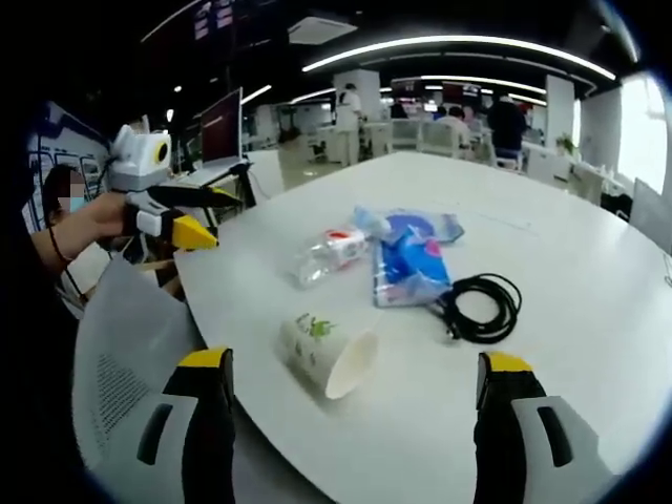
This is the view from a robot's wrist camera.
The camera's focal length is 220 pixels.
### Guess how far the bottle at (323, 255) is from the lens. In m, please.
0.343 metres

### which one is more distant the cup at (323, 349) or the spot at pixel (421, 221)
the spot at pixel (421, 221)

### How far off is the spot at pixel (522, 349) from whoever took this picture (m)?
0.190 metres

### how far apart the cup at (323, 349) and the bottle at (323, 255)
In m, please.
0.184 metres

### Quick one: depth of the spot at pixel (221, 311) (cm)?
29.6 centimetres

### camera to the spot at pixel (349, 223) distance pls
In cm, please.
47.6 centimetres

